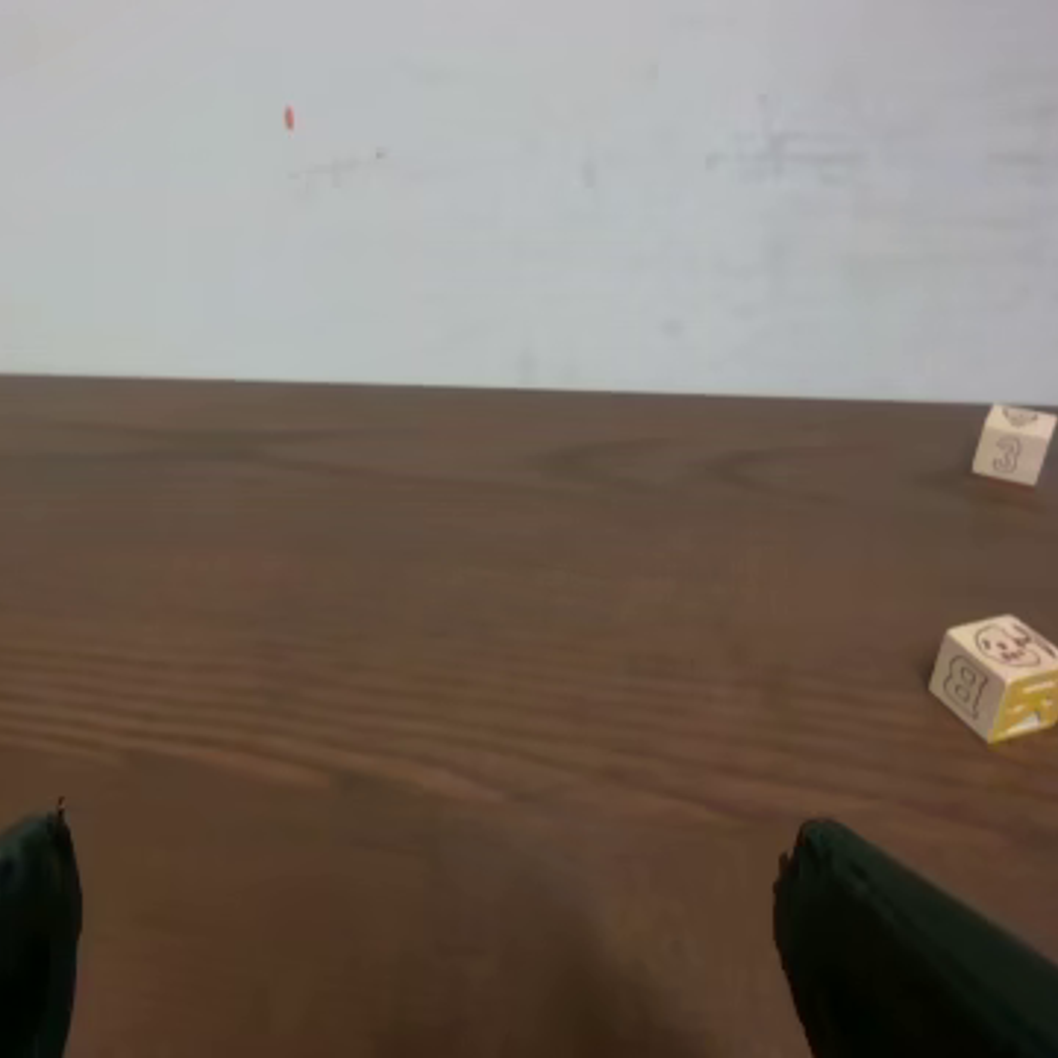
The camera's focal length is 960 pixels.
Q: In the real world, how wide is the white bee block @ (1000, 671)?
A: 4.7 cm
